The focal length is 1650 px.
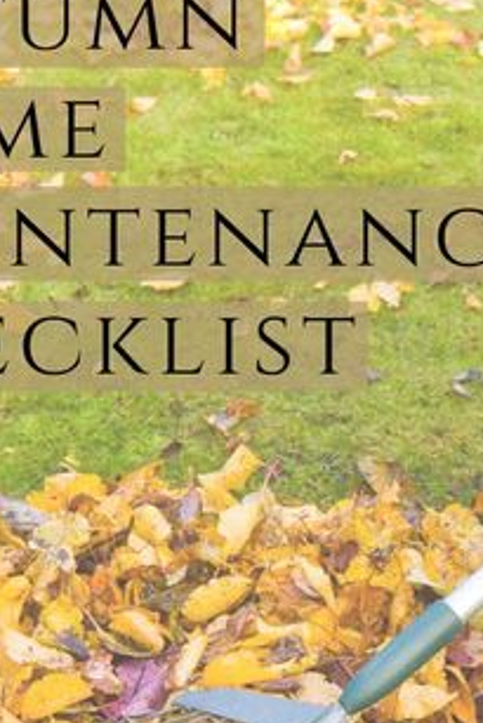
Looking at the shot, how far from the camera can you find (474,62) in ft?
14.7

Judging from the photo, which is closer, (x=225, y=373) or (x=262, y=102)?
(x=225, y=373)

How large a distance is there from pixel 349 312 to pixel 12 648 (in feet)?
4.60

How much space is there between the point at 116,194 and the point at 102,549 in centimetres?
152

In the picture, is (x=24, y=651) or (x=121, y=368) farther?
(x=121, y=368)

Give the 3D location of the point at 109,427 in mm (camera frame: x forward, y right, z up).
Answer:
(3035, -241, -121)

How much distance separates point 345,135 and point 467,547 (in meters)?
1.82

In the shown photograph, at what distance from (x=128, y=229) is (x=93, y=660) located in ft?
5.31

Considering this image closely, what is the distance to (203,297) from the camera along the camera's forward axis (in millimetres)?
3466

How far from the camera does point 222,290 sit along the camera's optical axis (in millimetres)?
3492

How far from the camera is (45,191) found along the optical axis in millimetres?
3828

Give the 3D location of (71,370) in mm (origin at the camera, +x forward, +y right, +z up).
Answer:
(3241, -329, -19)

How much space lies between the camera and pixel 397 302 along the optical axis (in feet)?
11.2

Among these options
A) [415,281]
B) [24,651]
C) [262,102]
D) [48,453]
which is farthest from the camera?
[262,102]

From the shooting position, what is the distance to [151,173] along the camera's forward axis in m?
3.93

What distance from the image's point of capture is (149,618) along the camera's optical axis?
7.62 ft

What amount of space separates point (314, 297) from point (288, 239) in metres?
0.26

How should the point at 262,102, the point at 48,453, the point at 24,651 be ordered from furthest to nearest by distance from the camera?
the point at 262,102 → the point at 48,453 → the point at 24,651

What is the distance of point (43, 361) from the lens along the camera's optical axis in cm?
328

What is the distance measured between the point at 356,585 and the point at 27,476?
809mm

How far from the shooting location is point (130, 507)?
254cm

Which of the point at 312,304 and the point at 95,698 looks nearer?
the point at 95,698

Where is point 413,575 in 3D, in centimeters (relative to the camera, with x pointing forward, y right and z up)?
(231, 24, -30)
